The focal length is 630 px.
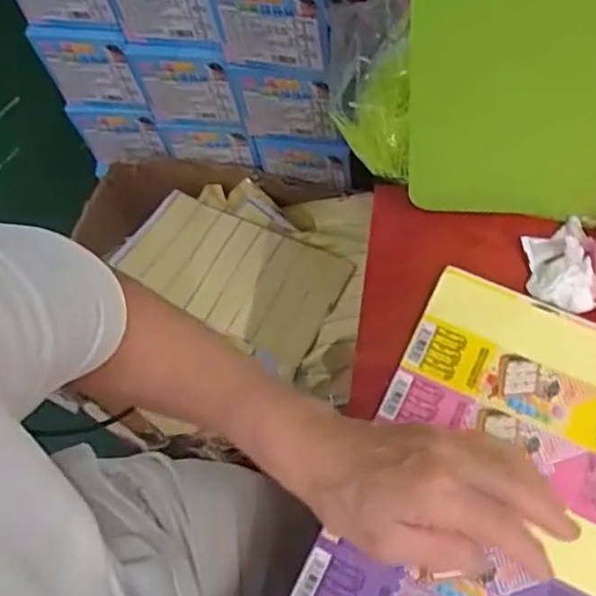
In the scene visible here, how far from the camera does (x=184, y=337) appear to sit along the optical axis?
385mm

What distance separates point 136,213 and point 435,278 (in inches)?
29.63

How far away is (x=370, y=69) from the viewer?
533 mm

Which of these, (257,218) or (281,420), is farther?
(257,218)

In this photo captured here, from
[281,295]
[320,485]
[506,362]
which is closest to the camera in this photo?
[320,485]

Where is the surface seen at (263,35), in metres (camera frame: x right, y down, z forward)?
(-0.041, -0.325, 0.767)

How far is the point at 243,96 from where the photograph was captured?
0.888 meters

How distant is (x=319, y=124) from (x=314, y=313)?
0.275 metres

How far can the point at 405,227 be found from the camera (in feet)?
1.589

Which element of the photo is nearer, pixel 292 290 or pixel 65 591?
pixel 65 591

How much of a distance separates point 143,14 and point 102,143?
0.984ft

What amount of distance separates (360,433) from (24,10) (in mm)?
817

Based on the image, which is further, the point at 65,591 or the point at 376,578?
the point at 376,578

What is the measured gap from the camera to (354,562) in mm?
391

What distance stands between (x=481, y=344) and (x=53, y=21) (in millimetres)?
772

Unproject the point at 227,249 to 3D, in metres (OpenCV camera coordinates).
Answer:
(-0.106, -0.080, 1.019)

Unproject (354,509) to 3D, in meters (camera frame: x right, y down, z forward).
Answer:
(0.030, 0.104, 0.321)

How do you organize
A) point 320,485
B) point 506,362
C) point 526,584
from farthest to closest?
point 506,362 → point 526,584 → point 320,485

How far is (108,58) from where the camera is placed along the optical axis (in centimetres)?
90.7

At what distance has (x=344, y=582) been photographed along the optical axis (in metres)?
0.387

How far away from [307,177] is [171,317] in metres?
0.621

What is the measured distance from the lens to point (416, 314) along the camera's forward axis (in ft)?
1.475

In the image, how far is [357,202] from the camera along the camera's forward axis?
969mm
